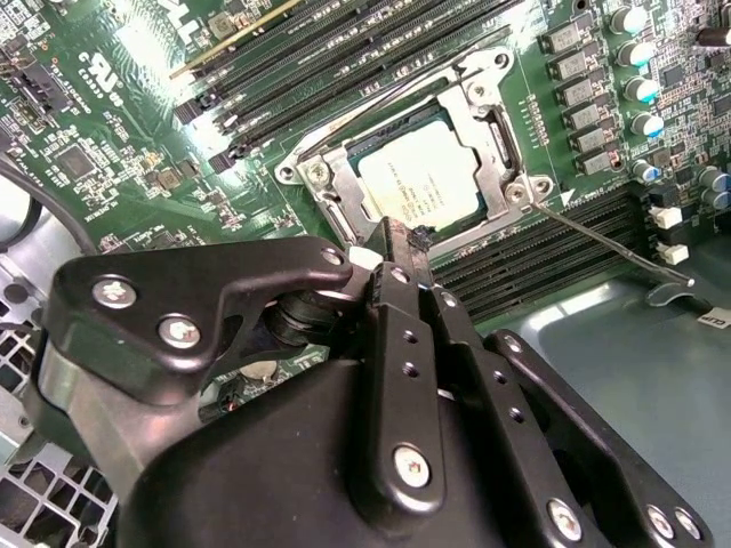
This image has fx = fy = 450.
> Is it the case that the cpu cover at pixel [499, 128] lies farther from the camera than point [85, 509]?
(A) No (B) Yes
A
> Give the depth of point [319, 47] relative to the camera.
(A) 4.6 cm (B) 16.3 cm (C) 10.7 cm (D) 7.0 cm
B
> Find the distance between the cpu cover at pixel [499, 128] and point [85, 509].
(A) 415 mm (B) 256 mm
B
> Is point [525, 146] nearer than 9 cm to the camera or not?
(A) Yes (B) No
B
